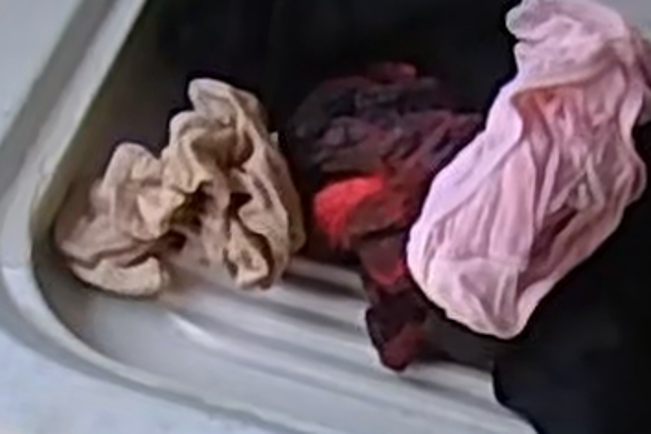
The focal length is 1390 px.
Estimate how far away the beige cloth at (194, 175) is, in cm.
55.4
